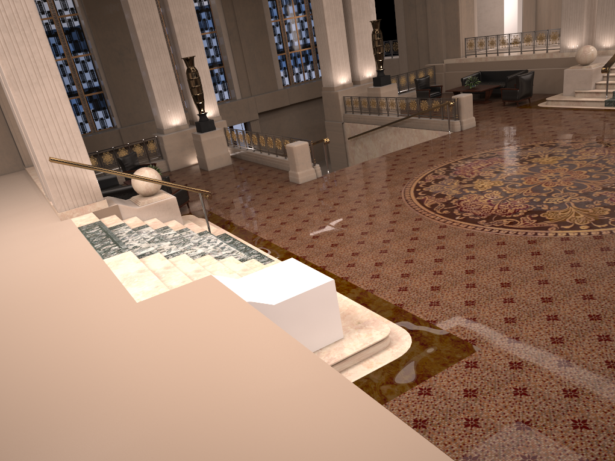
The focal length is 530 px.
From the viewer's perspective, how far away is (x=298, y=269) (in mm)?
5410

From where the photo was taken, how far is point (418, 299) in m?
6.07

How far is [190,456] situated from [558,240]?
226 inches

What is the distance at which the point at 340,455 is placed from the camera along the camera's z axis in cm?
269

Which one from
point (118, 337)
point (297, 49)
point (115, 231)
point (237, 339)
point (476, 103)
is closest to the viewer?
point (237, 339)

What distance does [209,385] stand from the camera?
3.49 meters

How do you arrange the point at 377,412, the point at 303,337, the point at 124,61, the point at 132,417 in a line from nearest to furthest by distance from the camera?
the point at 377,412
the point at 132,417
the point at 303,337
the point at 124,61

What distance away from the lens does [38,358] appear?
13.9ft

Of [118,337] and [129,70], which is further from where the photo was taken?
[129,70]

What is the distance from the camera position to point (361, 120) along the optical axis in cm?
1704

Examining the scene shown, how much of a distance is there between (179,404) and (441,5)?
62.3ft

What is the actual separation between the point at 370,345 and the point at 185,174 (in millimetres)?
10553

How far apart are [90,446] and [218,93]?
21.7 m

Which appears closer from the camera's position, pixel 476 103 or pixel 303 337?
pixel 303 337

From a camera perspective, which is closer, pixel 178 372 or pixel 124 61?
pixel 178 372

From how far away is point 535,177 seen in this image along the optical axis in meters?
9.42

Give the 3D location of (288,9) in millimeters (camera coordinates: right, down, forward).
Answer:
(-812, -9532, 24293)

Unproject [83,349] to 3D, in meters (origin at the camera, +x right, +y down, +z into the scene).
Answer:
(-1.83, 0.97, 4.25)

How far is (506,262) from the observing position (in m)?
6.58

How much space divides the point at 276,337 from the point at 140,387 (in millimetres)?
1031

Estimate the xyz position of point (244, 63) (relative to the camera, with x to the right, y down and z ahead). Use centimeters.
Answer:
(-262, -692, 2311)

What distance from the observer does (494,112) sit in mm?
15201

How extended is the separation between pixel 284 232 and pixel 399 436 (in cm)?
637
